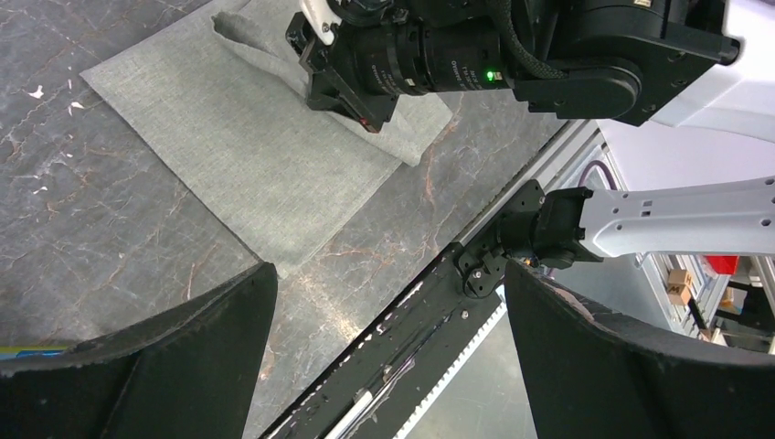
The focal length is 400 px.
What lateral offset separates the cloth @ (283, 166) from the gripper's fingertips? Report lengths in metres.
left: 0.110 m
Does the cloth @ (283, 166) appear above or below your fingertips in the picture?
above
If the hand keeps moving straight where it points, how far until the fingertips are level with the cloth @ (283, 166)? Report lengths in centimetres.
about 22.3 cm
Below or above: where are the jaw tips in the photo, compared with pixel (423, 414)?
above
